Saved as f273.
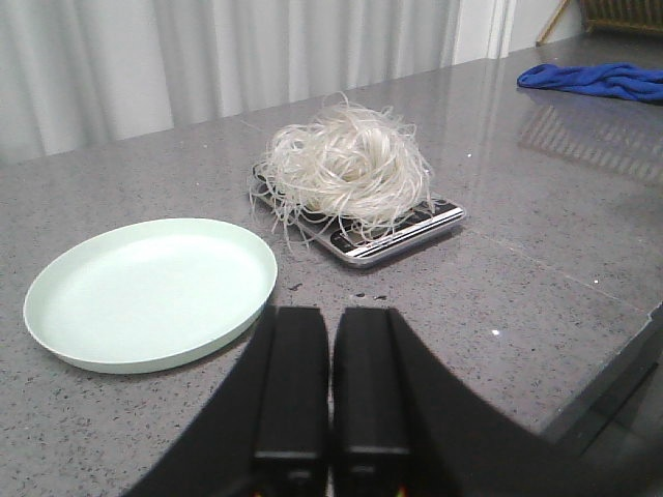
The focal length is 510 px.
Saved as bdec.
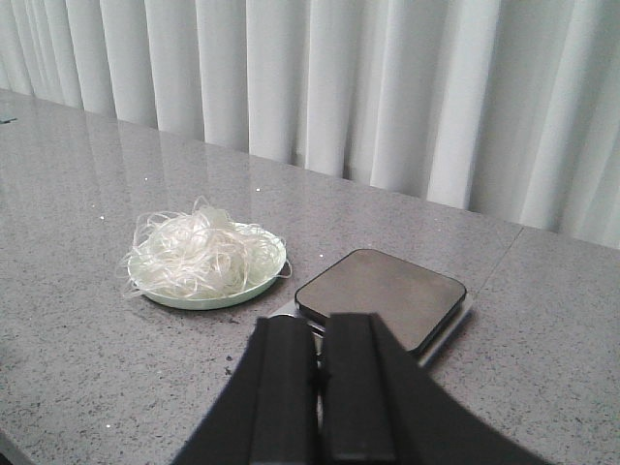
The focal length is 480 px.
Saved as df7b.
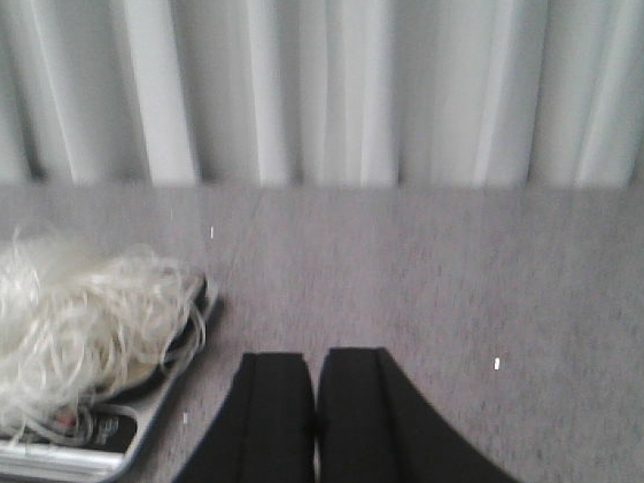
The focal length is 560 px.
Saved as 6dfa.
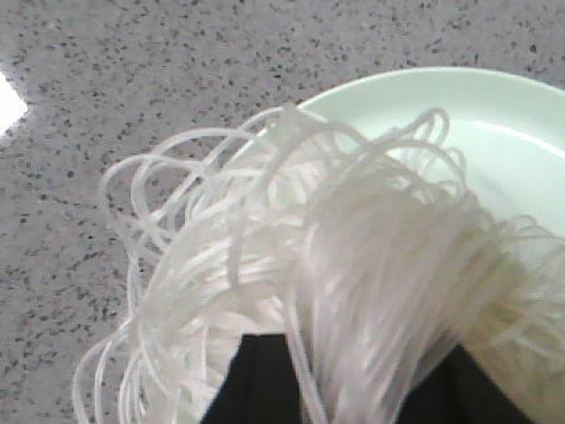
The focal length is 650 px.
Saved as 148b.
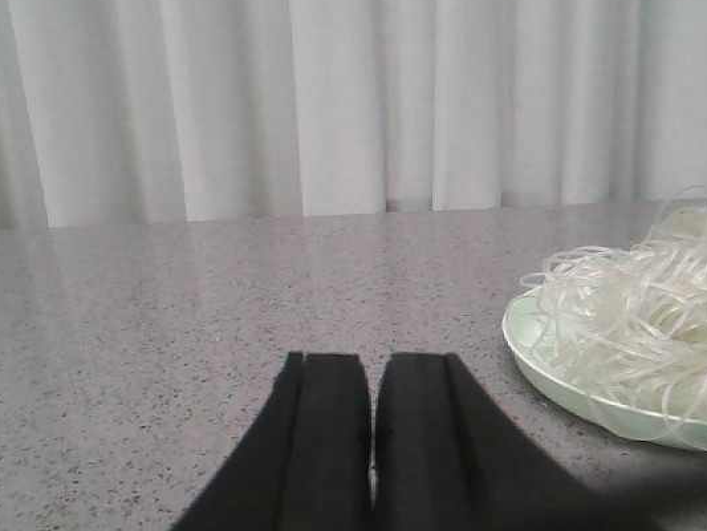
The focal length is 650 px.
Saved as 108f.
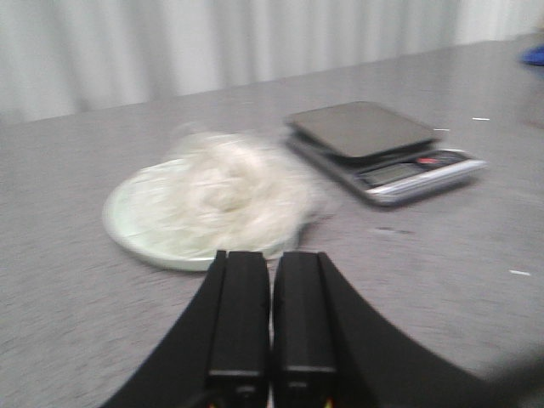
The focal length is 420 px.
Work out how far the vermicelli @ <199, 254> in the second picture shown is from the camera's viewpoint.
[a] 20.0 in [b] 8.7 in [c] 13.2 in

a

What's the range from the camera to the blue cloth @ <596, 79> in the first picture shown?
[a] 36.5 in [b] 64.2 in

a

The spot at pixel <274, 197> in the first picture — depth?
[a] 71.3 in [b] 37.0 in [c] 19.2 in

c

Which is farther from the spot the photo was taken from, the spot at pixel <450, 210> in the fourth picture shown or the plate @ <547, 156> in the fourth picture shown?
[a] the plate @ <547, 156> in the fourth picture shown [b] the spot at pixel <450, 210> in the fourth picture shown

a

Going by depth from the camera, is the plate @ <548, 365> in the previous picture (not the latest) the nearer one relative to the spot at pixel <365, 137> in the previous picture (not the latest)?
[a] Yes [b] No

a

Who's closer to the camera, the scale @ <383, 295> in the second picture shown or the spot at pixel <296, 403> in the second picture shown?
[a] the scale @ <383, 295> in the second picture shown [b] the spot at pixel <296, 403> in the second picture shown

b

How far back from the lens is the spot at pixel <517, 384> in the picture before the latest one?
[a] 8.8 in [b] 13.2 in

b

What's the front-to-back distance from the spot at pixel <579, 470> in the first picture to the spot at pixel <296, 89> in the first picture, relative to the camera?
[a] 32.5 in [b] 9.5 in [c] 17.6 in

a

